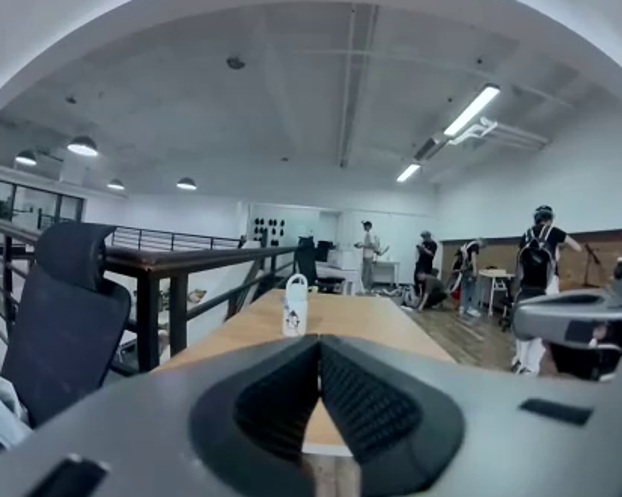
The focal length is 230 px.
Query: Distance of the wooden table near x=372, y=326 from the lens?
A: 0.12 m B: 0.24 m C: 0.48 m D: 0.96 m
Result: D: 0.96 m
Query: Distance of the white bottle near x=294, y=306 from the lens?
A: 0.79 m B: 1.10 m
Result: A: 0.79 m
Query: Distance of the spot at x=149, y=359 from the lens?
A: 0.19 m B: 1.04 m C: 0.59 m D: 0.34 m
Result: C: 0.59 m
Query: Distance of the spot at x=190, y=226 from the lens?
A: 3.19 m B: 5.65 m C: 10.01 m
Result: B: 5.65 m
Query: Distance of the spot at x=523, y=142 from the lens?
A: 1.34 m B: 0.76 m C: 2.36 m D: 4.18 m
Result: C: 2.36 m
Query: Distance of the spot at x=261, y=50 from the lens?
A: 2.30 m B: 1.01 m C: 1.53 m D: 3.47 m
Result: A: 2.30 m
